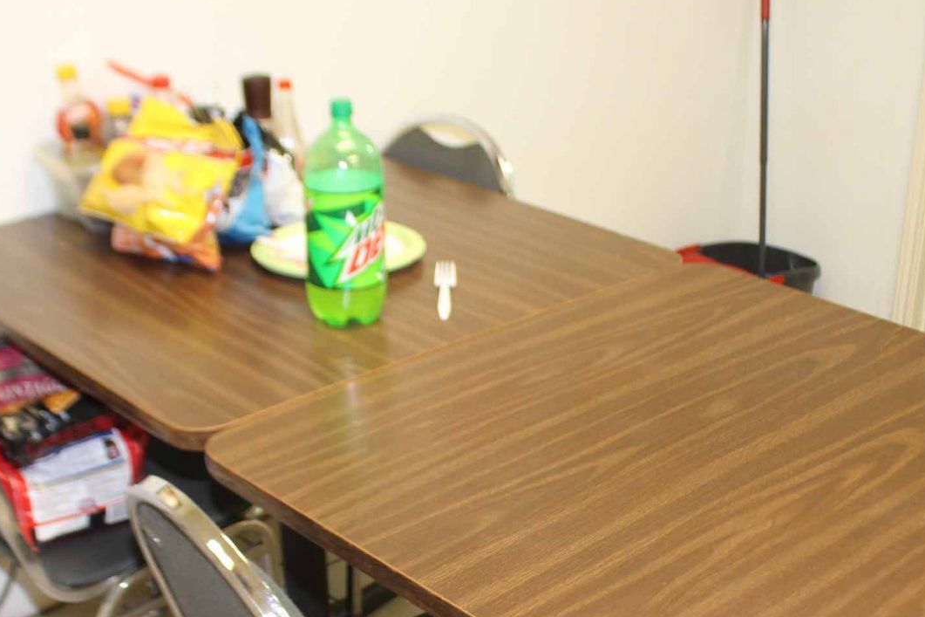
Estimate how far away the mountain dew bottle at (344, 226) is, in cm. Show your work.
Opposite edges: (341, 97), (347, 326)
Physical size ≈ 29.6 cm
Apparent size = √((347 − 341)² + (326 − 97)²) = 229 px
Focal length ≈ 1330 px
Distance = focal length × physical size ÷ apparent size = 1330 × 29.6 ÷ 229 = 171.9 cm
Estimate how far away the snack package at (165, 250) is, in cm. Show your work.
Opposite edges: (110, 230), (220, 253)
Physical size ≈ 16.2 cm
Apparent size = √((220 − 110)² + (253 − 230)²) = 112 px
Distance = focal length × physical size ÷ apparent size = 1330 × 16.2 ÷ 112 = 192.4 cm
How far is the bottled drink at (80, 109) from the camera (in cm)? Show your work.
Opposite edges: (71, 64), (71, 155)
Physical size ≈ 14.2 cm
Apparent size = 155 − 64 = 91 px
Distance = focal length × physical size ÷ apparent size = 1330 × 14.2 ÷ 91 = 207.5 cm
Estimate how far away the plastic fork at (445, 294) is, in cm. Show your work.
Opposite edges: (445, 260), (445, 320)
Physical size ≈ 8.6 cm
Apparent size = 320 − 260 = 60 px
Distance = focal length × physical size ÷ apparent size = 1330 × 8.6 ÷ 60 = 190.6 cm
